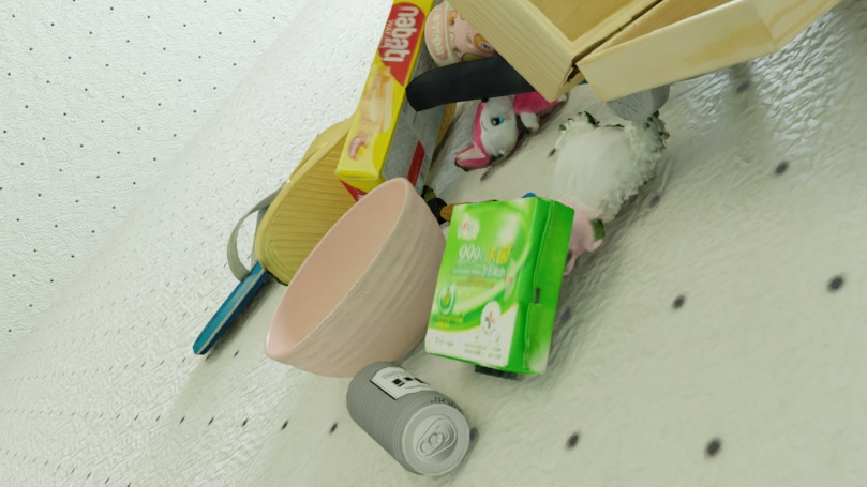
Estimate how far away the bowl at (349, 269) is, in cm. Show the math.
Opposite edges: (405, 180), (276, 361)
True size across the line of sight ≈ 15.7 cm
Apparent size = √((405 − 276)² + (361 − 180)²) = 222 px
Focal length ≈ 980 px
Depth = focal length × true size ÷ apparent size = 980 × 15.7 ÷ 222 = 69.3 cm
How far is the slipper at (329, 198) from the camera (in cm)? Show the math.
Opposite edges: (268, 273), (453, 106)
True size across the line of sight ≈ 23.0 cm
Apparent size = √((453 − 268)² + (273 − 106)²) = 249 px
Depth = focal length × true size ÷ apparent size = 980 × 23.0 ÷ 249 = 90.5 cm
